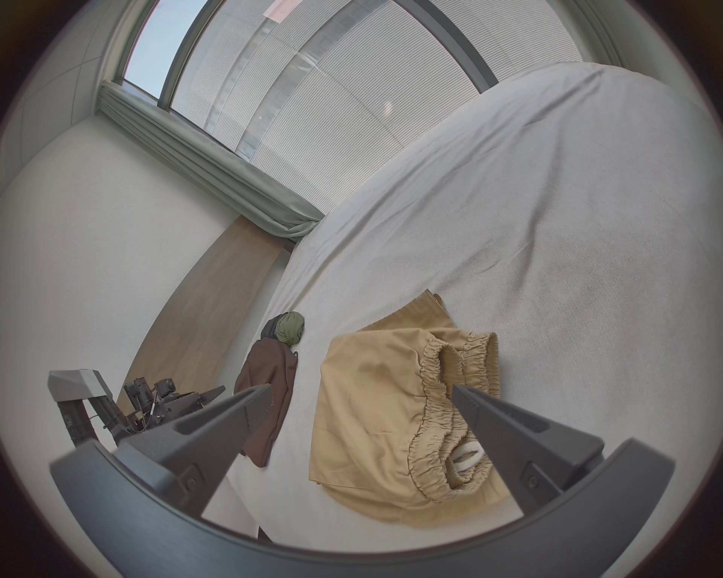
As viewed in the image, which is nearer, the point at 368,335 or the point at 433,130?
the point at 368,335

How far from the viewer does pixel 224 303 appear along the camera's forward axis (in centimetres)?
92.1

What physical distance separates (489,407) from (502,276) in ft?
0.627

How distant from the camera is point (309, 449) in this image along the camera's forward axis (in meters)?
0.270

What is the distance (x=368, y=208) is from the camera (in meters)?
0.689

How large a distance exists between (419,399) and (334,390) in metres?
0.123

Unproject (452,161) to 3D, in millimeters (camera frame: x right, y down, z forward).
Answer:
(237, -332, 425)

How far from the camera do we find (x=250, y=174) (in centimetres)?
102.8

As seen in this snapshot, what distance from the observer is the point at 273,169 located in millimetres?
1156

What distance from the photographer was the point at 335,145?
1029 millimetres

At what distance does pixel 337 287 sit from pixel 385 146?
1004 mm

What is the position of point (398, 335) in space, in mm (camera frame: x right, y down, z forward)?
(44, 55, 228)

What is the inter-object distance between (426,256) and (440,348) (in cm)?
19.5

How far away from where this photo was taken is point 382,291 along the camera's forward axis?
357 millimetres

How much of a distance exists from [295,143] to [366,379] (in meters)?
1.373

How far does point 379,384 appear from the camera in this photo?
0.742 ft

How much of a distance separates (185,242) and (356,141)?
1.200 m

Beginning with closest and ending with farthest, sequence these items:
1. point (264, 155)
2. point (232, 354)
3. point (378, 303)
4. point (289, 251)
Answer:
point (378, 303)
point (232, 354)
point (264, 155)
point (289, 251)

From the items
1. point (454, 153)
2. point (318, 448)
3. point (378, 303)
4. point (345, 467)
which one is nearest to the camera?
point (345, 467)

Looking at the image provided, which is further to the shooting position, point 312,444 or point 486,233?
point 486,233

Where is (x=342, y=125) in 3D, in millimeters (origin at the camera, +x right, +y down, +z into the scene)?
(-110, -959, 937)

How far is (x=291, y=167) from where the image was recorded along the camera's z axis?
45.18 inches
